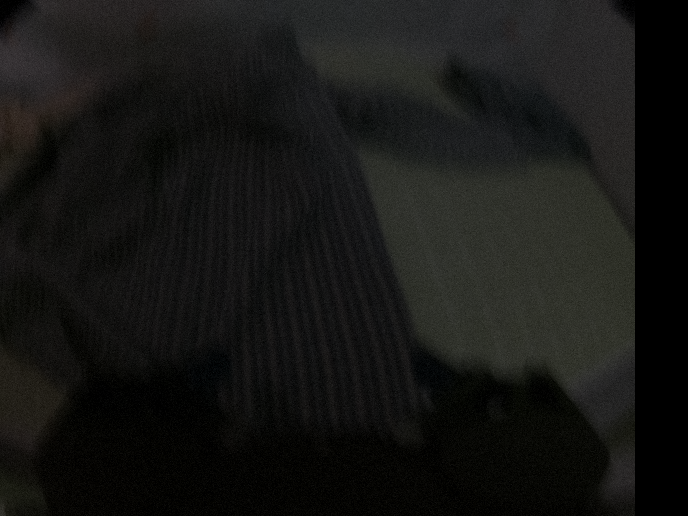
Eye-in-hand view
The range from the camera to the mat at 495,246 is 25 cm.
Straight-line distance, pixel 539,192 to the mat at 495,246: 17 cm.
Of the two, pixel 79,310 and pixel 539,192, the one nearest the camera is pixel 79,310.
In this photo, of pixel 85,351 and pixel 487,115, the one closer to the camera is pixel 85,351.
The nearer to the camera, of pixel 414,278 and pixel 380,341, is pixel 380,341.
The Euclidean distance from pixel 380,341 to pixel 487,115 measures 44 cm.
